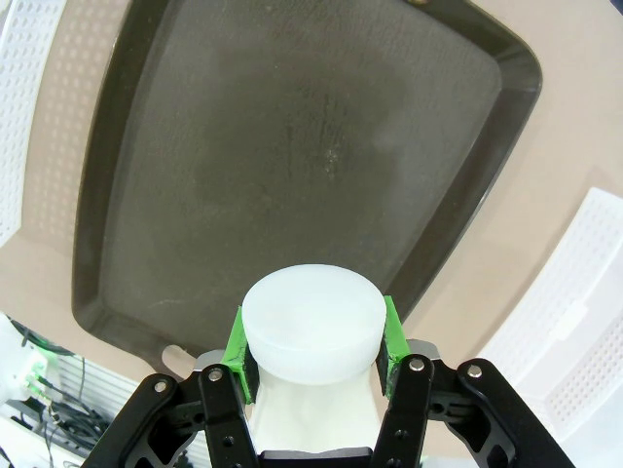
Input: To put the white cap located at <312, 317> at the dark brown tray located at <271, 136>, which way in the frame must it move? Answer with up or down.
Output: up
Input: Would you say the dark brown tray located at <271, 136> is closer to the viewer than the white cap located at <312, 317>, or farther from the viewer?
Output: farther
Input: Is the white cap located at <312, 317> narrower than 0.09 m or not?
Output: yes
